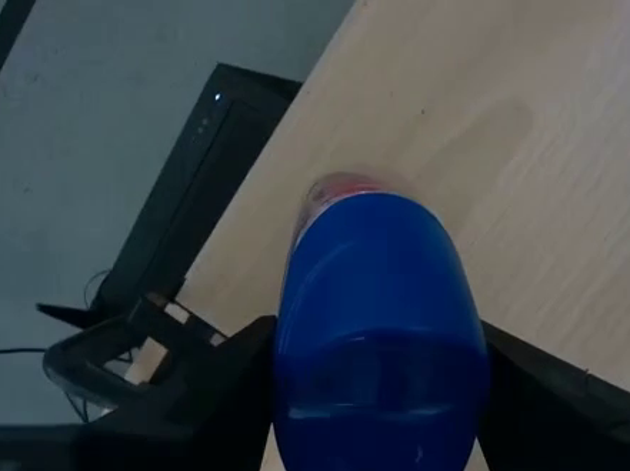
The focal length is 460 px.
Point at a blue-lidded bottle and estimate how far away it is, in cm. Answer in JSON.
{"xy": [380, 343], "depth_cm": 7.7}
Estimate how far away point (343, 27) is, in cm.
17.4
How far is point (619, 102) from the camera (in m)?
0.166
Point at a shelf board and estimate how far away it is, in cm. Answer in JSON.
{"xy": [587, 171], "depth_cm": 16.9}
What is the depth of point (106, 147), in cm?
111.6
